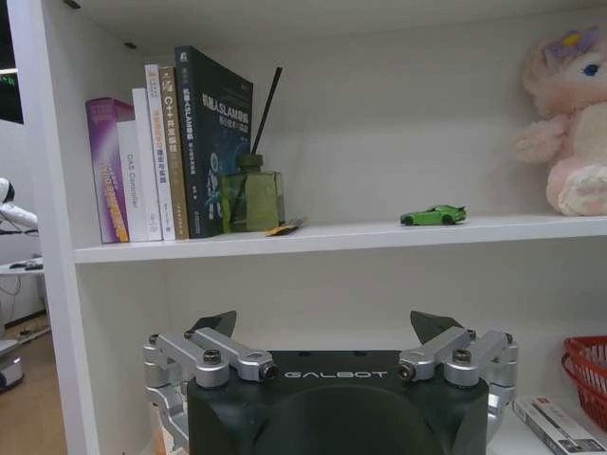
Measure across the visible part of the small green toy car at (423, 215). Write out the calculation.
Real size: about 8.1 cm
Edges: (400, 216), (466, 214)
Size in the image = sqrt((466 - 400)^2 + (216 - 214)^2) = 66 px
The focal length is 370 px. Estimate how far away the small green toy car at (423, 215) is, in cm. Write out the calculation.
Distance from the camera = focal length * real size / size in the image = 370 * 8.1 / 66 = 45.4 cm
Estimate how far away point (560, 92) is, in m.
0.548
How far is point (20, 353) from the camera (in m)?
2.910
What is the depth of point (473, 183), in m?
0.651
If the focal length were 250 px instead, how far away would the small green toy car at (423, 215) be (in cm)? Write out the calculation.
Distance from the camera = focal length * real size / size in the image = 250 * 8.1 / 66 = 30.7 cm
